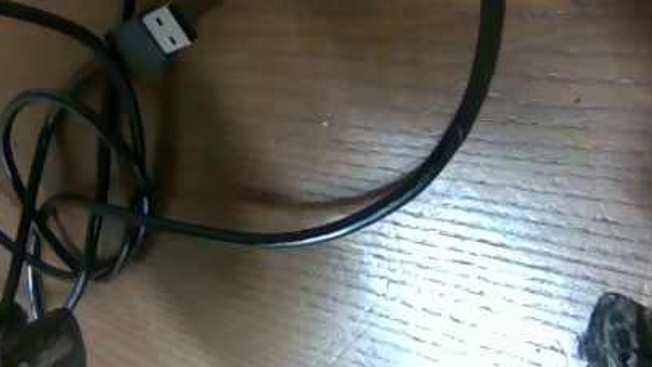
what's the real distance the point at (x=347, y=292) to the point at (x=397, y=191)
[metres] roughly 0.038m
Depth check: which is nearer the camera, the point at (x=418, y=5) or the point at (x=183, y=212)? the point at (x=418, y=5)
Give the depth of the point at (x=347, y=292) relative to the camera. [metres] roughly 0.157m
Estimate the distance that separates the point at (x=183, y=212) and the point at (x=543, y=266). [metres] roughly 0.116m
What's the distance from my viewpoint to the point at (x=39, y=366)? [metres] roughly 0.082m
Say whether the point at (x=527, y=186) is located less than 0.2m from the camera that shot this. yes
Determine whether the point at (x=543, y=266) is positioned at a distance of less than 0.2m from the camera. yes
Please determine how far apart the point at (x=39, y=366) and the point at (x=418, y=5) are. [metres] roughly 0.106m
